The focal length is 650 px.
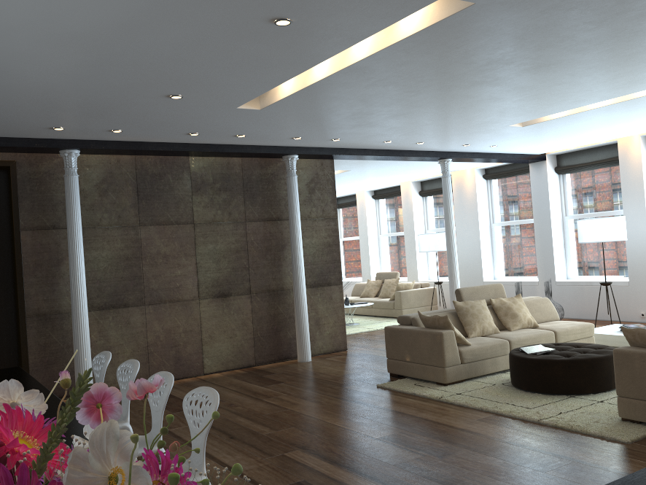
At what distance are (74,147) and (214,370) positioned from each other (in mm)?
3350

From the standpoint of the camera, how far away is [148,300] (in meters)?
8.21

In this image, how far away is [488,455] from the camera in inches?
179

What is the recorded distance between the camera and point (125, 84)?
533cm

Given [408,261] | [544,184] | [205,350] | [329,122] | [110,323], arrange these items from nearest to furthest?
[329,122], [110,323], [205,350], [544,184], [408,261]

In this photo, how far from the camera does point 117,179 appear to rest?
8085 millimetres

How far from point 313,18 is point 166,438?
370 cm

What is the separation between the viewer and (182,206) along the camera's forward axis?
851 centimetres

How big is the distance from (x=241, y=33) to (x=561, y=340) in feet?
18.0

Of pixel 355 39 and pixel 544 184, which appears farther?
pixel 544 184

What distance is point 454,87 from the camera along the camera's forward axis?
20.2 ft

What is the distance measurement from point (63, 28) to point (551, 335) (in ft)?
20.2

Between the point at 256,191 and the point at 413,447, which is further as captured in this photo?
the point at 256,191

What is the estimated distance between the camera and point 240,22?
4085 mm

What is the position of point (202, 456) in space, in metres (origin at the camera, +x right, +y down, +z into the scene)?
(-0.62, 1.10, 3.34)

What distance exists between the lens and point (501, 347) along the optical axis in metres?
7.18

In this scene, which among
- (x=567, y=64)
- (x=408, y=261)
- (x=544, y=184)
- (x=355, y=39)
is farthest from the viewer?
(x=408, y=261)

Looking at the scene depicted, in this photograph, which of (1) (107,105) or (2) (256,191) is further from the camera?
(2) (256,191)

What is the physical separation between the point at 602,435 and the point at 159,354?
17.8ft

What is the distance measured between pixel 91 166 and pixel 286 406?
384 cm

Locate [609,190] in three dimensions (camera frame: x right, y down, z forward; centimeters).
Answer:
(498, -90, 1114)

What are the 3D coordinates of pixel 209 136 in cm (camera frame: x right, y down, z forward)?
(-136, -128, 777)

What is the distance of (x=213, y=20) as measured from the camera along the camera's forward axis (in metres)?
4.02
